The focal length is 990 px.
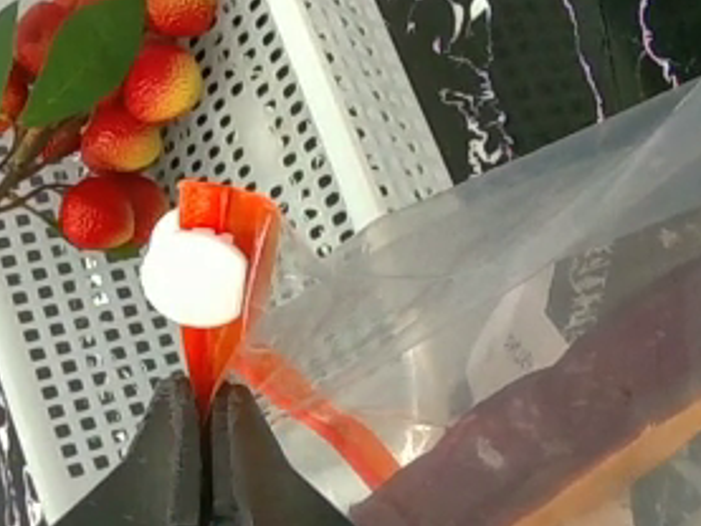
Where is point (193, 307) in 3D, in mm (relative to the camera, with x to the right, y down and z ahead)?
(-22, 6, 134)

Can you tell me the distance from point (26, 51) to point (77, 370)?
0.164 m

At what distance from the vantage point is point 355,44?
1.267 feet

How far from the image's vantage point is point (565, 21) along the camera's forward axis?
380 mm

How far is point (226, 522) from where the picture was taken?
0.305 feet

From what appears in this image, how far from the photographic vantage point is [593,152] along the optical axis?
372 millimetres

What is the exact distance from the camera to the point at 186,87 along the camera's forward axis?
1.516 ft

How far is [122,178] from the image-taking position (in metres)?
0.494

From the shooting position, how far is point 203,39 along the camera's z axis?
0.505m

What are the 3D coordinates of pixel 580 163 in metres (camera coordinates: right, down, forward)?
(0.082, -0.036, 0.375)

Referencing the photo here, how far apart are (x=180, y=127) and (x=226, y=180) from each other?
45 millimetres

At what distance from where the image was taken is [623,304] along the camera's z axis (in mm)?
339

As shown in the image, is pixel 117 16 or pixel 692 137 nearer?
pixel 692 137

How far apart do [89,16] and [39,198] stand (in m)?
0.124

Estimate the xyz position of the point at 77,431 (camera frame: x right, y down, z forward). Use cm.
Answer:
(-13.9, 8.6, 49.0)

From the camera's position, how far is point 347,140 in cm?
31.7

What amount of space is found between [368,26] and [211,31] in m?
0.121

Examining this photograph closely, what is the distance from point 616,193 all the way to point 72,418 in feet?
0.938

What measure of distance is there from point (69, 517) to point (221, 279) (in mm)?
49
